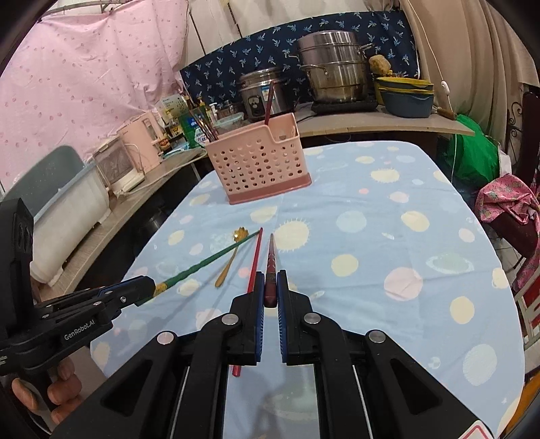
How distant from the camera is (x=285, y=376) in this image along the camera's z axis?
168 mm

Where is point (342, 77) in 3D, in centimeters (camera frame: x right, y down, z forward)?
(27.4, -57.8, 62.6)

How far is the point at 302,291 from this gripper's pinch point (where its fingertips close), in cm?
12.6

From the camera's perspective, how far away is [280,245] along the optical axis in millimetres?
315

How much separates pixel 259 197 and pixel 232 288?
219 mm

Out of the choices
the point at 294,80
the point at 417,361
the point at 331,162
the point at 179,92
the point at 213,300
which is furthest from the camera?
the point at 179,92

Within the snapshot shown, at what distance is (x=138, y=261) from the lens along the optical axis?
40.4 centimetres

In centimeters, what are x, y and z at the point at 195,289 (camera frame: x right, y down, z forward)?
(-11.6, 9.5, 29.6)

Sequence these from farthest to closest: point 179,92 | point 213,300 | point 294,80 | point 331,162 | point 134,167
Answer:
1. point 179,92
2. point 294,80
3. point 134,167
4. point 331,162
5. point 213,300

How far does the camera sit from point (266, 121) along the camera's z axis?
387mm

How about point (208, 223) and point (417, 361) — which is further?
point (208, 223)

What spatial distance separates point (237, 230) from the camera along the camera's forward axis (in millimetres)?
367

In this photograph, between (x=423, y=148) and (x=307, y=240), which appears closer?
(x=307, y=240)

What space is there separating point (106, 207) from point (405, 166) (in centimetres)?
83.8

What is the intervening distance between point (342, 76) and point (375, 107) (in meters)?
0.183

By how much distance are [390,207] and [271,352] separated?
0.273m

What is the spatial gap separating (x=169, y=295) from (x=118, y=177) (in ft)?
2.179

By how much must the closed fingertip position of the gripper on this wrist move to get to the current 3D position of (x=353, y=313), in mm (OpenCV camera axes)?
(87, 56, 70)

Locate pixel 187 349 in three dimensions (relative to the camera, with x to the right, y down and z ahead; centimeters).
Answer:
(-3.0, 4.4, 6.1)

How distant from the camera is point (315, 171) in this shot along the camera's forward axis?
46.2 centimetres

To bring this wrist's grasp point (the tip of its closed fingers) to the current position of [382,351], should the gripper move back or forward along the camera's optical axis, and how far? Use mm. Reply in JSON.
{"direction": "back", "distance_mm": 77}

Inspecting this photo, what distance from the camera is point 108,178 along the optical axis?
0.658 m

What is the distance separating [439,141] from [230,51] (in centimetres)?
120.7

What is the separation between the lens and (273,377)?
170 millimetres

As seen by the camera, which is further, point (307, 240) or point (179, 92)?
point (179, 92)

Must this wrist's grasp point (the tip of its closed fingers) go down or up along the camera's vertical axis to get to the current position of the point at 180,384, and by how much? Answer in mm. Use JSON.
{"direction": "down", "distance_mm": 18}

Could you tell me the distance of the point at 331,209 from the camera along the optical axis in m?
0.339
